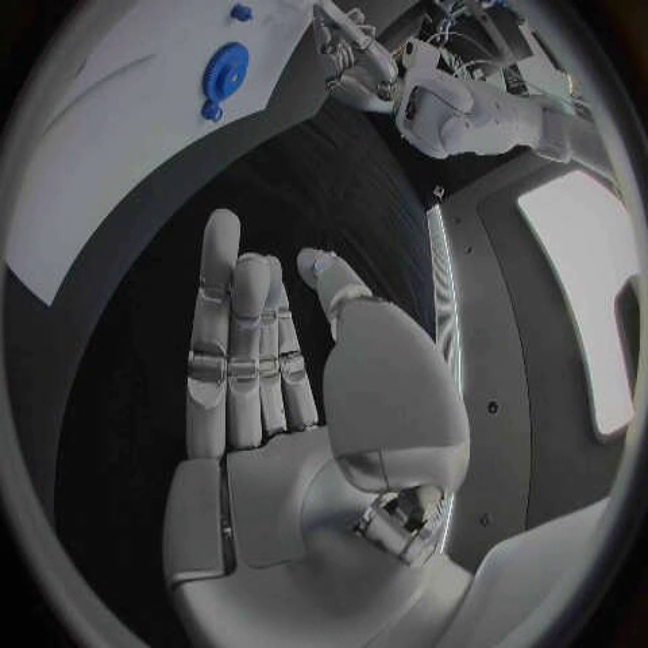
Input: Tell me whether the point at (451, 284) is closer to the camera than the point at (394, 255).
Output: no
Input: How far away does the point at (398, 272) sit from the point where this was shot, in centimetres? Number only.
Output: 138
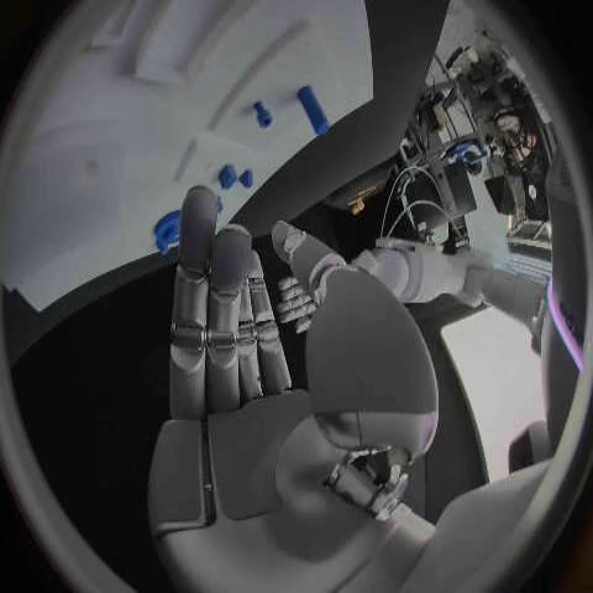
Input: Tell me whether the point at (308, 188) is closer to the camera than the point at (240, 195).
Output: no
Input: How far away does the point at (169, 239) sit from the point where this was shot, in centimetres? Number only.
Output: 21
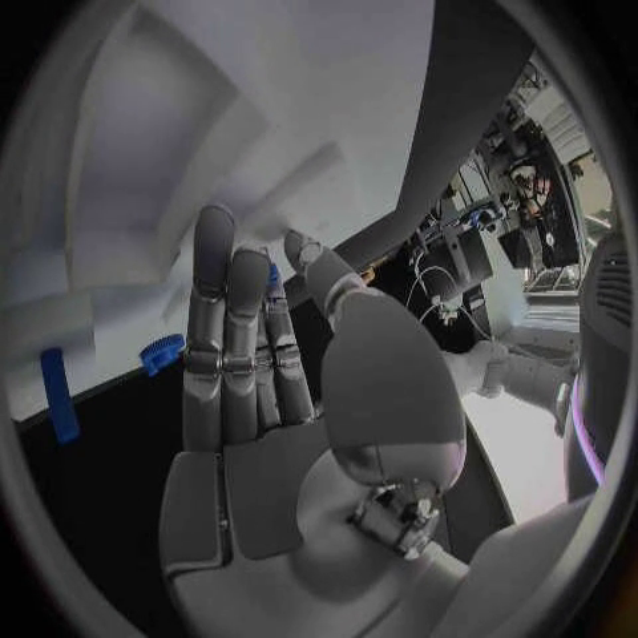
Input: Tell me whether the point at (165, 206) is closer to the camera than the point at (242, 215).
Output: yes
Input: How far away does the point at (237, 192) sit from the point where this was shot, in centimetres? Number only.
Output: 7
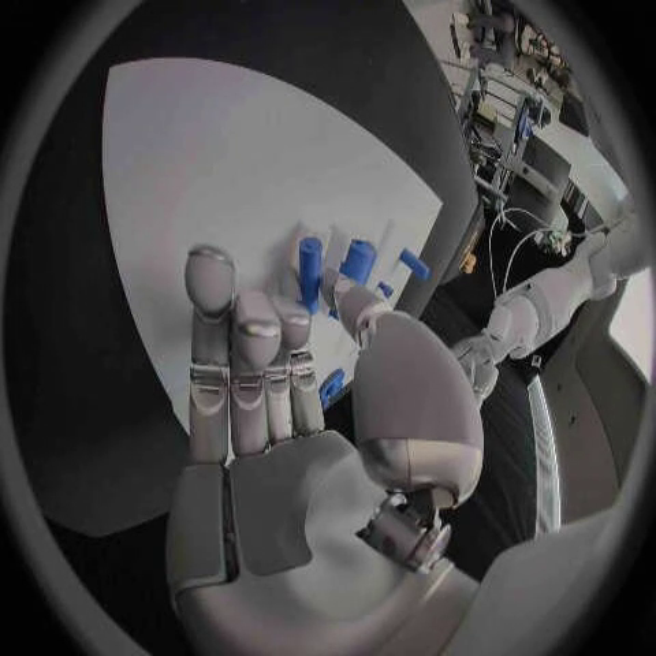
Input: Tell me whether the point at (332, 223) is closer to the camera than the point at (211, 160).
Output: no
Input: How far away does the point at (268, 168) sit from the point where this was shot, in centimetres? Number only.
Output: 9
